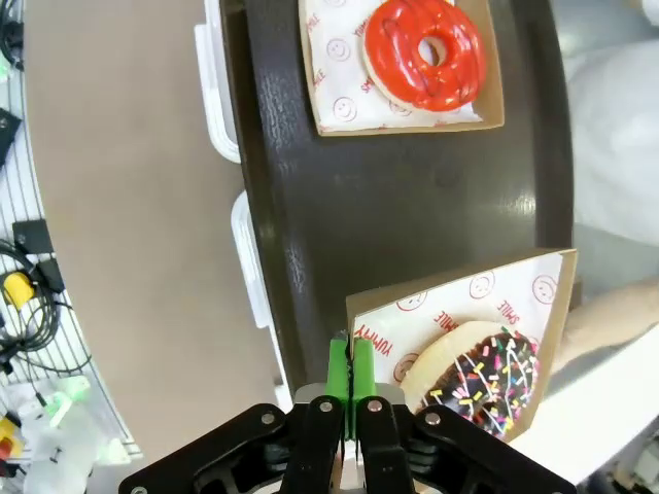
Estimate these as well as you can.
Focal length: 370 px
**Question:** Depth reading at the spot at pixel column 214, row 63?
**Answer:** 0.380 m

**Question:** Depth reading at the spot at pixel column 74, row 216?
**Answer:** 0.402 m

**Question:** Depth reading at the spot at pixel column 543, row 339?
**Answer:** 0.205 m

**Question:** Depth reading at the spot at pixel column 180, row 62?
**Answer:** 0.389 m

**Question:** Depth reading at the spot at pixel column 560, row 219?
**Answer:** 0.307 m

